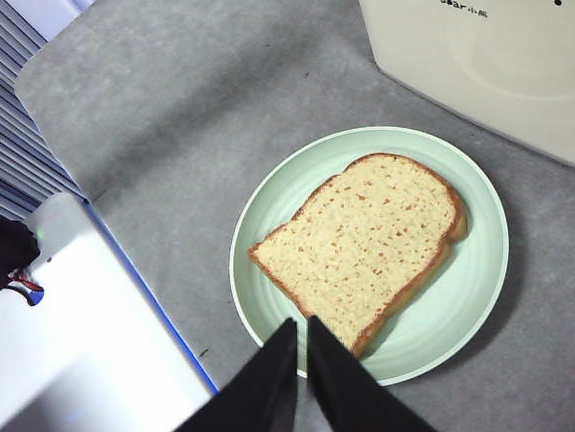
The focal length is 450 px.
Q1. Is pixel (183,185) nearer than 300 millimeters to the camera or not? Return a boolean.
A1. false

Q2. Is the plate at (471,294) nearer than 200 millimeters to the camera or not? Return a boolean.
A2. false

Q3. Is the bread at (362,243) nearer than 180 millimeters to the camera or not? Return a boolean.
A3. false

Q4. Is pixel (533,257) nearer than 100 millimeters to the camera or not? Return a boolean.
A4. false

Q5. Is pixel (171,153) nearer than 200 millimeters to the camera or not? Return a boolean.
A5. false

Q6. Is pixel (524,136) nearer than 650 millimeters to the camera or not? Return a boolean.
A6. true

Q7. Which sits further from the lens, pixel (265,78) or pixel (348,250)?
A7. pixel (265,78)

